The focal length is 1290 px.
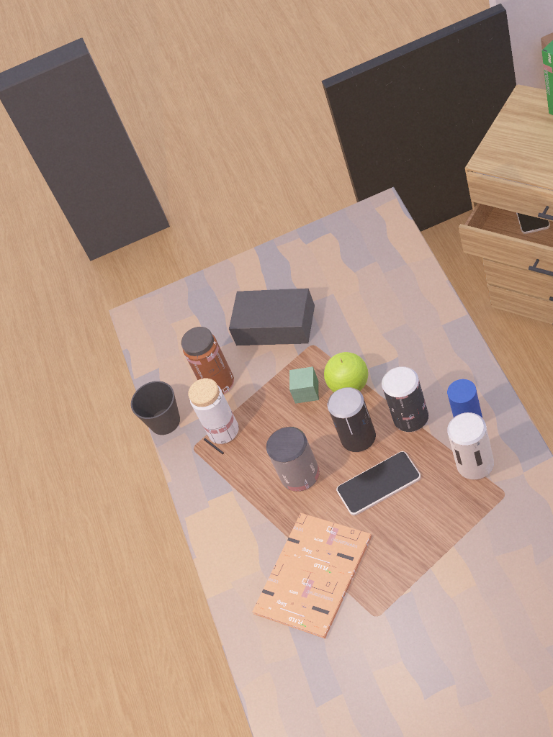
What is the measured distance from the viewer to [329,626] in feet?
7.107

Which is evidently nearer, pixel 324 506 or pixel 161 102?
pixel 324 506

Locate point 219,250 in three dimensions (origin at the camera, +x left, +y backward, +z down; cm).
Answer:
(17.7, -405.3, -37.2)

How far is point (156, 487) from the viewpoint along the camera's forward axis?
3580mm

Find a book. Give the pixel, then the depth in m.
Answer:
(312, 575), 2.227 m

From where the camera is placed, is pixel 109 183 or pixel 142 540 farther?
pixel 109 183

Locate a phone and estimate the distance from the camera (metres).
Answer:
(378, 483), 2.304 metres

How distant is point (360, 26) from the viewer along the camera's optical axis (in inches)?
177.77

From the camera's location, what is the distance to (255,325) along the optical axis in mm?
2527

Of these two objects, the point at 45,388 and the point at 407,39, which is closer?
the point at 45,388

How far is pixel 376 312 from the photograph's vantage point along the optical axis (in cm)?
254.4

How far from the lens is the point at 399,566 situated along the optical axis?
7.236ft

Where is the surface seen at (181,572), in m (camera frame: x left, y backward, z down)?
(0.249, -3.400, 0.538)

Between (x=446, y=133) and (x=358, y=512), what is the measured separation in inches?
65.22

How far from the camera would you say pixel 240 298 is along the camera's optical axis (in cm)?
257.8

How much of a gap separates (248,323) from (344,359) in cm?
23.7

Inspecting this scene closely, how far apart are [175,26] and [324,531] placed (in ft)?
9.790

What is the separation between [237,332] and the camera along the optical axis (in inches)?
100.18

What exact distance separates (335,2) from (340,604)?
2983 mm
